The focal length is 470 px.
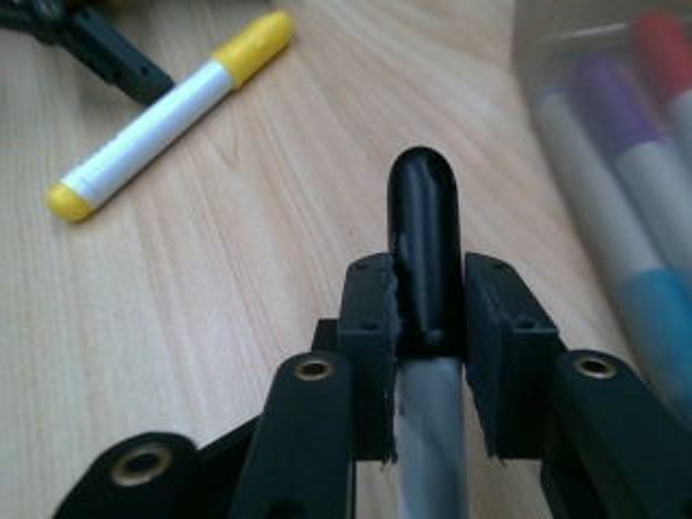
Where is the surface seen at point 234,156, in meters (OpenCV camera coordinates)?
(-0.046, -0.043, 0.201)

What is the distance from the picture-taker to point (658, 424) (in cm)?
5.5

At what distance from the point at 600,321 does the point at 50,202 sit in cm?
19.8

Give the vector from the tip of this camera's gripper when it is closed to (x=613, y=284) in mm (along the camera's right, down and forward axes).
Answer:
(64, -1, 28)

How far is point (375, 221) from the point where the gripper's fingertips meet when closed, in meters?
0.068

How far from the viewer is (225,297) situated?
0.543 ft

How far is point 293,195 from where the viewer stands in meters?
0.186

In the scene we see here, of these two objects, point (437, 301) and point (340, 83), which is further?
point (340, 83)

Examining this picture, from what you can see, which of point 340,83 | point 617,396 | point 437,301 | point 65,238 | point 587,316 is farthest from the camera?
point 340,83

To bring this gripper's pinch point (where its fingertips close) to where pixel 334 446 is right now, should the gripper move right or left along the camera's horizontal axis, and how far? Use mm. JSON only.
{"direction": "left", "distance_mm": 20}

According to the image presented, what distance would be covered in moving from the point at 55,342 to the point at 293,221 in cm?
8.9

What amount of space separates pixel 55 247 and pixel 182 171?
54 mm

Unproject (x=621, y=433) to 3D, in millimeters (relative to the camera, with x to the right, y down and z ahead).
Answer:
(34, 21, 54)

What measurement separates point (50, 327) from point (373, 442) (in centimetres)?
13.8

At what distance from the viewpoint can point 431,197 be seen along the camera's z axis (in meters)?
0.110

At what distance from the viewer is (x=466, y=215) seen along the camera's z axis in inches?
6.73

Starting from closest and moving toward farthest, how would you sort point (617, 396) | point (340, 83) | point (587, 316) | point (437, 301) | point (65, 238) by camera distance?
point (617, 396)
point (437, 301)
point (587, 316)
point (65, 238)
point (340, 83)

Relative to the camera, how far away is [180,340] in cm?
15.9

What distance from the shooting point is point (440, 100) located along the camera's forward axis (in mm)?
205

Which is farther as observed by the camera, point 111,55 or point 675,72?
point 111,55

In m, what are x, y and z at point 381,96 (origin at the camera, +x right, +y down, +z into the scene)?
(0.017, -0.073, 0.210)

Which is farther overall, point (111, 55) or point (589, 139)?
point (111, 55)

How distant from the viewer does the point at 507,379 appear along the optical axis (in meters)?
0.074

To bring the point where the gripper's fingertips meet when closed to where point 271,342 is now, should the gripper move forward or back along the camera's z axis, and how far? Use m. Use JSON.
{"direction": "forward", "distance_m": 0.043}

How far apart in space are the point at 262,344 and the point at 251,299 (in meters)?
0.017

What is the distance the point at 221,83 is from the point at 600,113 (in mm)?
155

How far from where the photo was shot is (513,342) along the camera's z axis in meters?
0.073
